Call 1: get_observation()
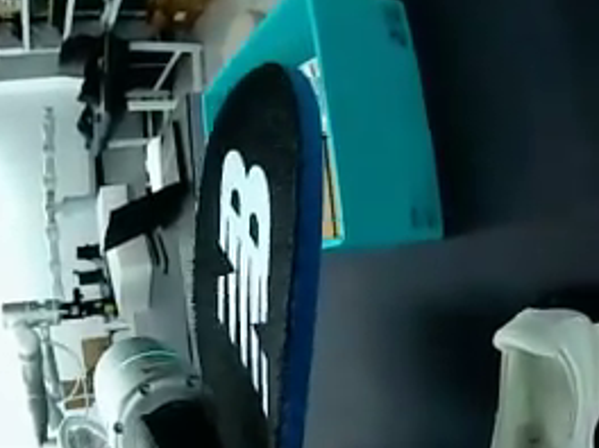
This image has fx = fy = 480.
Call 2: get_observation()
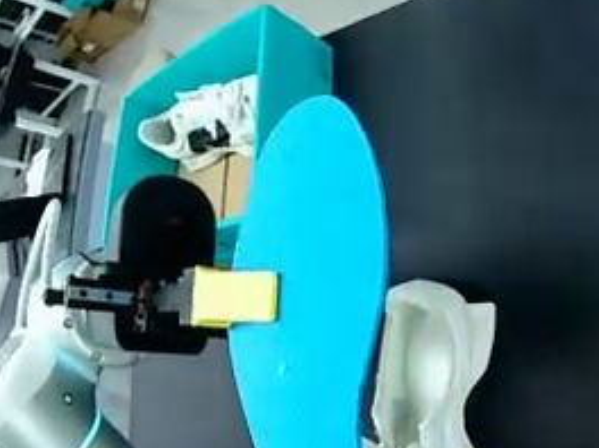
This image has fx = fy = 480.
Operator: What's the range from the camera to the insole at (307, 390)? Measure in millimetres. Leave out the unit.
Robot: 182
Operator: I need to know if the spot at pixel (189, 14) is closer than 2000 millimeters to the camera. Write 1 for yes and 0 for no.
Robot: 0
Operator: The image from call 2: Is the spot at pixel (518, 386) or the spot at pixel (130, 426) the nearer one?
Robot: spot at pixel (518, 386)
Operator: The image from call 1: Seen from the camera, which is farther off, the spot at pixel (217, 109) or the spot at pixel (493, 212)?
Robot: spot at pixel (217, 109)
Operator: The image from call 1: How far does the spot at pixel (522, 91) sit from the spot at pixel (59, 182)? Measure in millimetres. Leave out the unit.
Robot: 4333
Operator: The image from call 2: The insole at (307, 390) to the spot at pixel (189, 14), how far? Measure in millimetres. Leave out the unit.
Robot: 2923
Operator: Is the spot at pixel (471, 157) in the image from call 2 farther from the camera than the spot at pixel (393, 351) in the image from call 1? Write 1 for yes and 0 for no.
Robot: 0
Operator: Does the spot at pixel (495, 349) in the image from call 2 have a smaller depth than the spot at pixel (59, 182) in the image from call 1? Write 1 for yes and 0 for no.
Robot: 1
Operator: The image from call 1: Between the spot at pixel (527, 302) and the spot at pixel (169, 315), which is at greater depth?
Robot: spot at pixel (169, 315)
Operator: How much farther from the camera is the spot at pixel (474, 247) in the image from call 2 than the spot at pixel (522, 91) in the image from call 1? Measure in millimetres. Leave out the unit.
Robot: 63
